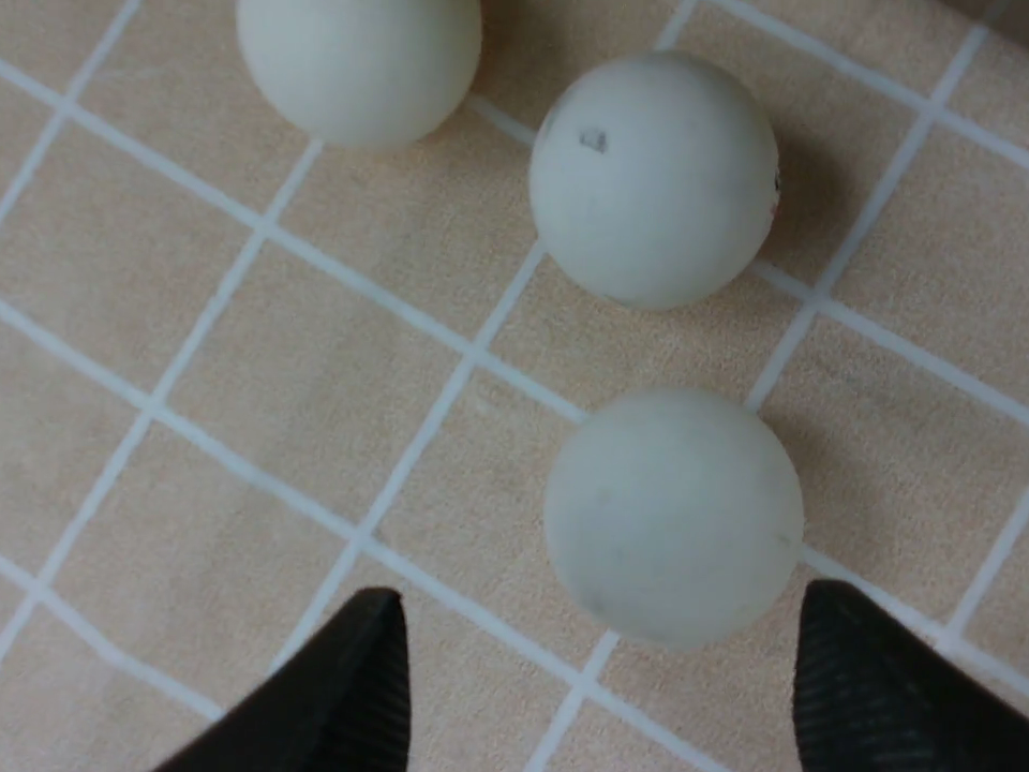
1. width of the plain ball seen at column 675, row 521? No need to be exact.
The real-world width of the plain ball seen at column 675, row 521 is close to 4 cm.
